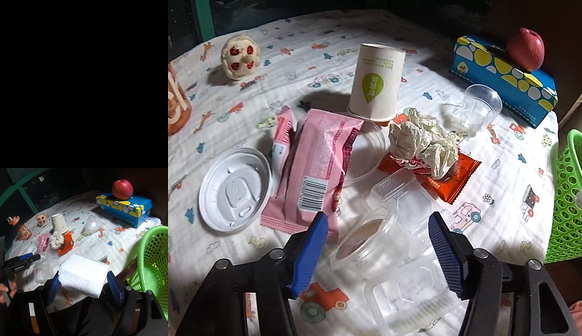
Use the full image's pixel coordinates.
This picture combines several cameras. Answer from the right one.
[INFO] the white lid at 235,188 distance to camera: 17.6 cm
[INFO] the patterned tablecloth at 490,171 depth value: 23.2 cm
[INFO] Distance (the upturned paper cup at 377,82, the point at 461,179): 13.5 cm
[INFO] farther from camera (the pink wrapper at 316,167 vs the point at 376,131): the point at 376,131
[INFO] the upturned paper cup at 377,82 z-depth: 20.1 cm
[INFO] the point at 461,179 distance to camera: 19.0 cm
